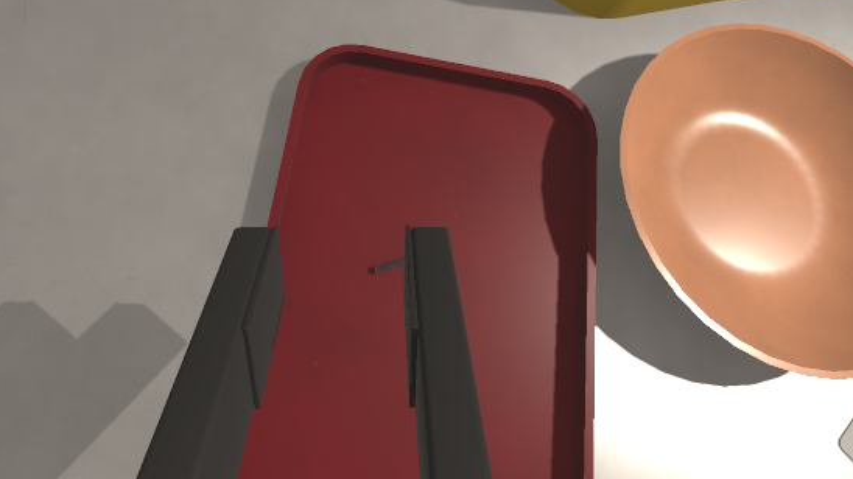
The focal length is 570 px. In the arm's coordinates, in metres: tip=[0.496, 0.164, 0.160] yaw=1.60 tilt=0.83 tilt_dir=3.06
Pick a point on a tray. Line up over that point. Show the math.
Tray: at (347, 316)
Where the gripper would land if lowered vertically: (330, 296)
Offset right in the picture ~ 0.008 m
Offset up in the picture ~ -0.008 m
Picture right, in the arm's axes = (cos(yaw), sin(yaw)) = (cos(1.60), sin(1.60)) = (-0.029, 1.000)
Picture up, in the arm's axes = (-sin(yaw), cos(yaw)) = (-1.000, -0.029)
Move = offset right * picture right + offset up * picture up = 0.008 * (-0.029, 1.000) + (-0.008) * (-1.000, -0.029) = (0.008, 0.008) m
Goal = tip + move = (0.496, 0.164) + (0.008, 0.008) = (0.504, 0.172) m
Length of the move = sqrt(0.008**2 + 0.008**2) = 0.011 m
Lined up to begin with (within 0.02 m)? 0.011 < 0.02, so yes
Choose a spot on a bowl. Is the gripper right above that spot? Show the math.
Bowl: at (768, 195)
Where the gripper would land if lowered vertically: (330, 296)
Offset right in the picture ~ 0.208 m
Offset up in the picture ~ 0.049 m
Picture right, in the arm's axes = (cos(yaw), sin(yaw)) = (cos(1.60), sin(1.60)) = (-0.029, 1.000)
Picture up, in the arm's axes = (-sin(yaw), cos(yaw)) = (-1.000, -0.029)
Move = offset right * picture right + offset up * picture up = 0.208 * (-0.029, 1.000) + 0.049 * (-1.000, -0.029) = (-0.055, 0.207) m
Goal = tip + move = (0.496, 0.164) + (-0.055, 0.207) = (0.441, 0.371) m
Length of the move = sqrt((-0.055)**2 + 0.207**2) = 0.214 m
Lined up (within 0.02 m)? 0.214 >= 0.02, so no
